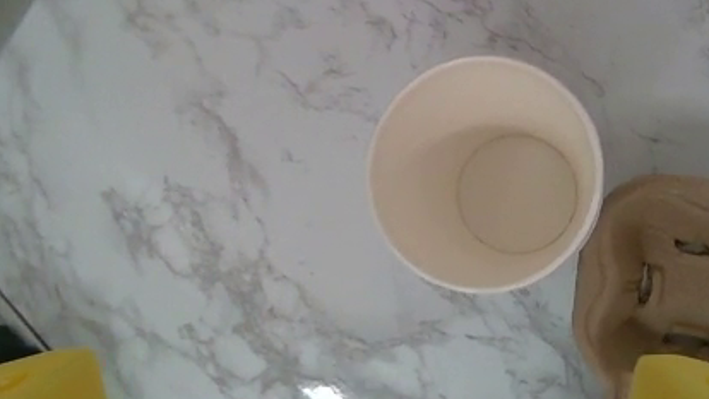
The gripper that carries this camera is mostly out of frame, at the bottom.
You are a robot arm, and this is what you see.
The lidless paper cup seen at <487, 173> on the left side of the tool?
no
Compute the distance along the gripper's forward axis from the finger tips to the lidless paper cup seen at <487, 173>. I need it in centimetres. Leave out the unit.
25.9
